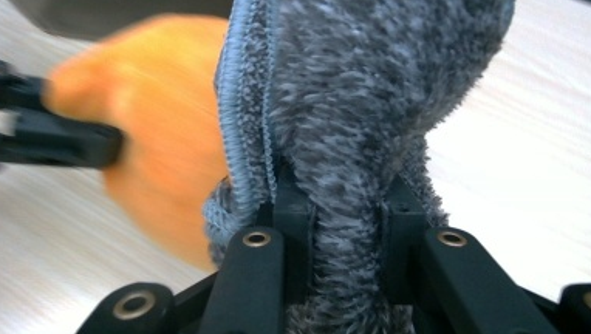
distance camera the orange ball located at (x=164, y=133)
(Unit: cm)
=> Around 10.3 centimeters.
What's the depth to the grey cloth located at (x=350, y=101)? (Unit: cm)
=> Estimated at 7.3 centimeters.
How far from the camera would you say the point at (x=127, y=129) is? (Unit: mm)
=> Somewhere near 112 millimeters.
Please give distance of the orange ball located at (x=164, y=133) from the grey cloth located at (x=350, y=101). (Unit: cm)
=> It's about 6.0 centimeters.
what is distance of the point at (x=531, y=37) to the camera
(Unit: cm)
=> The depth is 29.7 centimeters.
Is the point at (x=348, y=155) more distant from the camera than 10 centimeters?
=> no
